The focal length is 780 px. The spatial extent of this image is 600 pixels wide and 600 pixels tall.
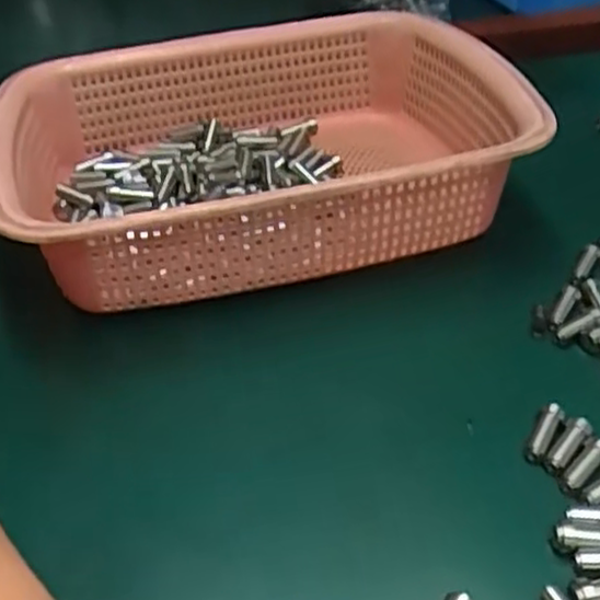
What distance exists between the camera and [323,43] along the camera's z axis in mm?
521

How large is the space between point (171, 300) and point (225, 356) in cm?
4.5

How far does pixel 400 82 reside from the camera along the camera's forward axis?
1.748 feet

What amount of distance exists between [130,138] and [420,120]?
212mm

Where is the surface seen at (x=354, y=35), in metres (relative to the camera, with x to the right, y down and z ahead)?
(0.037, -0.180, 0.526)

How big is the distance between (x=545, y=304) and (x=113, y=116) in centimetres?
23.6

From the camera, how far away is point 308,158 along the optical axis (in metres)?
0.51

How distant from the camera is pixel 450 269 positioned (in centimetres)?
43.3

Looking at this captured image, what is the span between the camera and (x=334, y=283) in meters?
0.43

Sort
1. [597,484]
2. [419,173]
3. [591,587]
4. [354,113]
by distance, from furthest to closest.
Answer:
[354,113] > [419,173] > [597,484] > [591,587]

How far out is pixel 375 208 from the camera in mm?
391

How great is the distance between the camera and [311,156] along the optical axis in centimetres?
51.1

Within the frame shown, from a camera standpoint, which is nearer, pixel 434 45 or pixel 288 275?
pixel 288 275

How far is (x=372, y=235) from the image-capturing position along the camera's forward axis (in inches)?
15.91

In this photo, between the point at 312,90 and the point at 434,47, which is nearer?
the point at 312,90

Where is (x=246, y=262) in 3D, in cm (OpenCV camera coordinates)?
(-2.7, -2.0, 40.1)

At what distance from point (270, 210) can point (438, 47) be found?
202 mm

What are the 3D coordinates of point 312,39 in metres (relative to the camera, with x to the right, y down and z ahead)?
(0.009, -0.177, 0.523)

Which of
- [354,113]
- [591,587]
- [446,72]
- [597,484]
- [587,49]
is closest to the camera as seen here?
[591,587]

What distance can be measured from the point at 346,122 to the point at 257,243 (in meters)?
0.20

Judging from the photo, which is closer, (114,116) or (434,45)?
(114,116)

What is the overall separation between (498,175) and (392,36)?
0.17 m

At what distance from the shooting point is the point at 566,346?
38.1 cm
